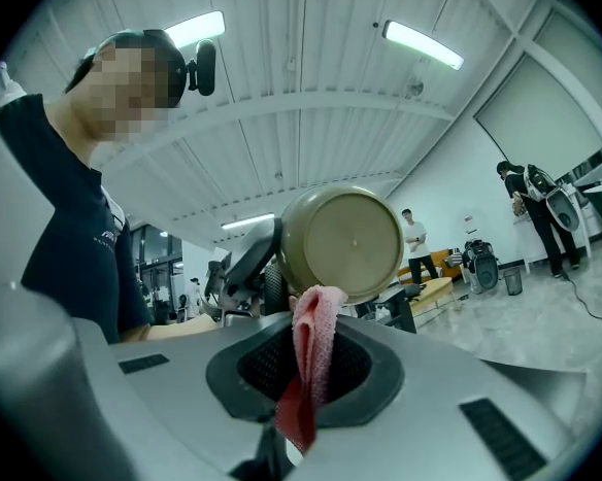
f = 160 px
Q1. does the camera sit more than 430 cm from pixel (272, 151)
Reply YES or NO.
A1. NO.

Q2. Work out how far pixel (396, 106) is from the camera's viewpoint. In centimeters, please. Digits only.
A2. 145.1

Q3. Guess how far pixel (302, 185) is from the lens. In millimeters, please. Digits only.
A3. 3206

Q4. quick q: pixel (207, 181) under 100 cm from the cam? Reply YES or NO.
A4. NO.

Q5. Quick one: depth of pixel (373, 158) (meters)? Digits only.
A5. 2.754

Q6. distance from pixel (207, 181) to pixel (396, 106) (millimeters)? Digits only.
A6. 3056

